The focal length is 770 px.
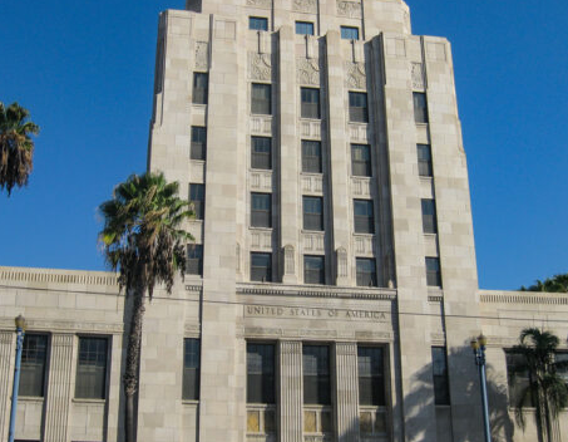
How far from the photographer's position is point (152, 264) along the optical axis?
34554 mm

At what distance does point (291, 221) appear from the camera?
4454 cm

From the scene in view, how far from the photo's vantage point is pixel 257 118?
47.1m

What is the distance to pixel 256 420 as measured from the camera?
40410 mm

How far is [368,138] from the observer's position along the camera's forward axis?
47908 mm

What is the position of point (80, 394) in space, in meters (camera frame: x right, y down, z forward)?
(-10.40, 8.89, 39.21)

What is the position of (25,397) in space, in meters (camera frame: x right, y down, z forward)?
(-13.03, 8.89, 38.64)

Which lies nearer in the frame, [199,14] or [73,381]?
[73,381]

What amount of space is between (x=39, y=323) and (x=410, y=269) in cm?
2053

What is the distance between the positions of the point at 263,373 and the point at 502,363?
13437 mm

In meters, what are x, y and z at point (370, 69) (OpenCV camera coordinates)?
(5.59, -9.75, 49.68)

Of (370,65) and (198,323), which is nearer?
(198,323)

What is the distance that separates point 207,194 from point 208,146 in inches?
120

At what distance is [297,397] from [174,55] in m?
21.7

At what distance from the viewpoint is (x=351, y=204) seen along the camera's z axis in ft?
150

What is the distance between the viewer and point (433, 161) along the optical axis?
155ft

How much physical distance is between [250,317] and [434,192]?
13.9m

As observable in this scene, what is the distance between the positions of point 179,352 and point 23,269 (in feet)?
30.6

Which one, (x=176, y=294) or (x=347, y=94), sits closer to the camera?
(x=176, y=294)

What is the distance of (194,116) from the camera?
4593 centimetres

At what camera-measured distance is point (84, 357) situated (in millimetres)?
39964
